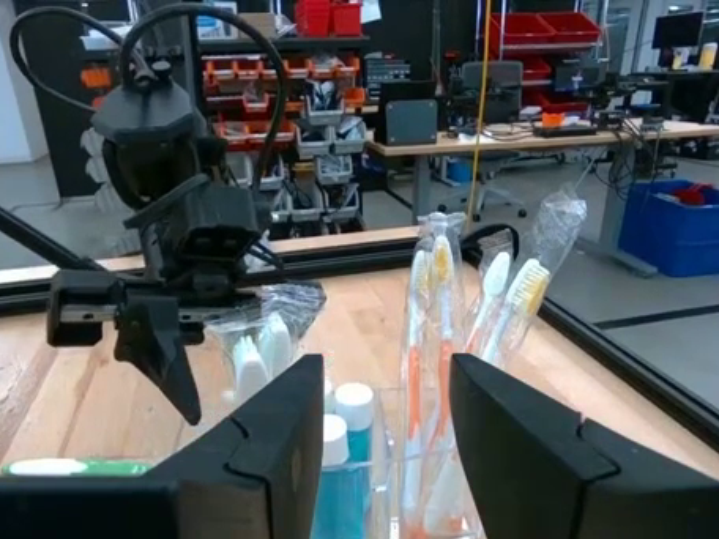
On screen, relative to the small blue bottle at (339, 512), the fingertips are higher.
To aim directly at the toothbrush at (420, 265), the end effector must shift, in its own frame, down.
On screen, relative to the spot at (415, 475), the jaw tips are higher.
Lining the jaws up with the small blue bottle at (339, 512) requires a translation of 0.010 m left and 0.170 m down.
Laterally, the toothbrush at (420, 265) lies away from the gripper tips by 0.043 m right.
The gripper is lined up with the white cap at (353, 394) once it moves 0.002 m left and 0.114 m down.
